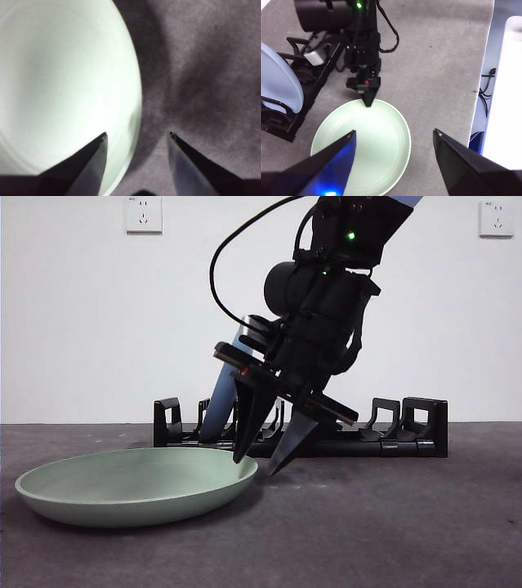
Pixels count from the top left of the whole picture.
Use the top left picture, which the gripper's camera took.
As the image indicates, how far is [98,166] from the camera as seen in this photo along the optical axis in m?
0.11

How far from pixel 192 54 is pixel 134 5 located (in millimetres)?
53

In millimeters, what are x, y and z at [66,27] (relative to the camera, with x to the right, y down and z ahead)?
(-50, -55, 166)

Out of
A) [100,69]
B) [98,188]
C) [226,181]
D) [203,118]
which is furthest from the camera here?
[100,69]

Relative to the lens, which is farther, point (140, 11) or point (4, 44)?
point (4, 44)

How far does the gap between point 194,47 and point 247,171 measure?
8.6 cm

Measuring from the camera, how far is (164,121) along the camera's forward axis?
14.8 centimetres

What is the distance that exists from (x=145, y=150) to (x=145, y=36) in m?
0.08

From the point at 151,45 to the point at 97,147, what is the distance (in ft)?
0.26

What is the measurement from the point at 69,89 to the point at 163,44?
0.09 meters

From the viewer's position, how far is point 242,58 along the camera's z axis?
122 millimetres

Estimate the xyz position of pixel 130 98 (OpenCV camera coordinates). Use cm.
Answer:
(0.0, 0.0, 14.4)

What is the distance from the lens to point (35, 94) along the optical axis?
191 millimetres

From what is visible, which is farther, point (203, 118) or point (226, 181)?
point (203, 118)

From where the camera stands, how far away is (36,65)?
186 mm

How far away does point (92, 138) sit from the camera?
17.3cm

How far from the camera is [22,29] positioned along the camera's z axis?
0.18m

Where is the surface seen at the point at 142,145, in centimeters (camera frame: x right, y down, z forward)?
(0.9, 3.6, 15.8)

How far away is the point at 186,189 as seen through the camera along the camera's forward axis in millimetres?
98

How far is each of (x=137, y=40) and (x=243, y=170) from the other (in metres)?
0.11

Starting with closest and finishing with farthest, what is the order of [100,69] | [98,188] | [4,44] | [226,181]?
[226,181]
[98,188]
[100,69]
[4,44]

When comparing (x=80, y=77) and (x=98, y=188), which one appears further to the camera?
(x=80, y=77)

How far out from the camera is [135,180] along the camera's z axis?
16.5 centimetres
